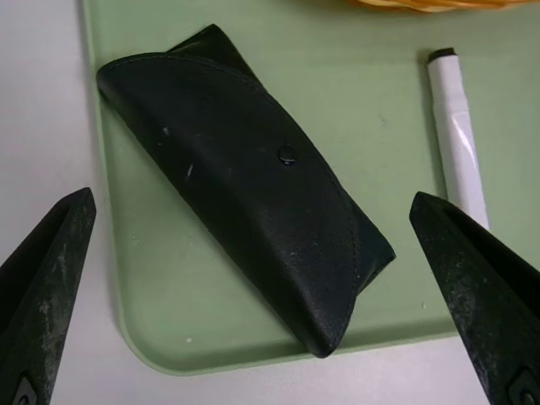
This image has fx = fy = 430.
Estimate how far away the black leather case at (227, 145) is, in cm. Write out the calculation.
True size ≈ 15.3 cm
Edge pixels: (154, 53), (354, 304)
Apparent size = √((354 − 154)² + (304 − 53)²) = 321 px
Depth = focal length × true size / apparent size = 430 × 15.3 / 321 = 20.5 cm
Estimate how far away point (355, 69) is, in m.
0.244
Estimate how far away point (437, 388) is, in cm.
24.3
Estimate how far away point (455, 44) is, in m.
0.249
